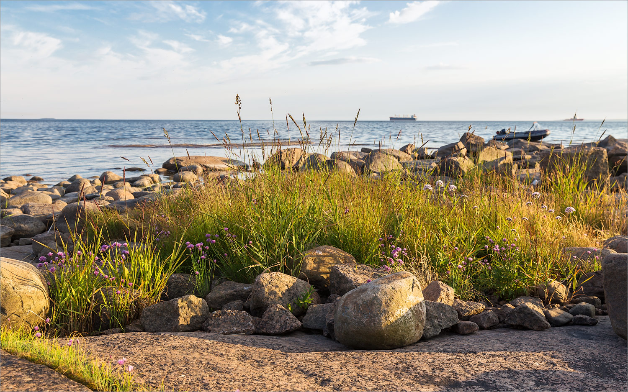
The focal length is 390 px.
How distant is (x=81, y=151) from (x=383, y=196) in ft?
86.3

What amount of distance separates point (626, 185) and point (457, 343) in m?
8.16

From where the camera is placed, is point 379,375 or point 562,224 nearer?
point 379,375

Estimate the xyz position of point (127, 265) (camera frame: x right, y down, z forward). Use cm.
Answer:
(-173, 64, 362)

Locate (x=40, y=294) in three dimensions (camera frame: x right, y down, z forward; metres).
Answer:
(-2.17, 0.78, 3.11)

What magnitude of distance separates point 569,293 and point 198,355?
11.7 feet

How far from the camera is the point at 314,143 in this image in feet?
17.3

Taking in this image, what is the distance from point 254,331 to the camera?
3.08m

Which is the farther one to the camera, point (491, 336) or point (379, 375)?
point (491, 336)

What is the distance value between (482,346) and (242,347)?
1634mm

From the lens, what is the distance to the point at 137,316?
332cm

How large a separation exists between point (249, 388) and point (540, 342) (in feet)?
6.88

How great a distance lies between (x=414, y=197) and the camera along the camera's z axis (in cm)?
484

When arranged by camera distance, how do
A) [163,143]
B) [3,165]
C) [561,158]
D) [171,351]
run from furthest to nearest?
[163,143]
[3,165]
[561,158]
[171,351]

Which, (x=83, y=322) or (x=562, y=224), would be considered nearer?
(x=83, y=322)

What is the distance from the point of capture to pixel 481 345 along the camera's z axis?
2.70m

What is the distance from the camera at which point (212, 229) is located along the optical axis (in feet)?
14.1

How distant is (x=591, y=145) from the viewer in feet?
27.7

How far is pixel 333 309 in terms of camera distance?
3.23 metres

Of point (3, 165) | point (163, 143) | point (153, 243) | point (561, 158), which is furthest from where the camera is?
point (163, 143)

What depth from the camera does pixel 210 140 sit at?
121ft

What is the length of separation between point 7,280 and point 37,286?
0.21 m

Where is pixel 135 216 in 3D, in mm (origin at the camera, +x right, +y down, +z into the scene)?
(-2787, 314, 6102)
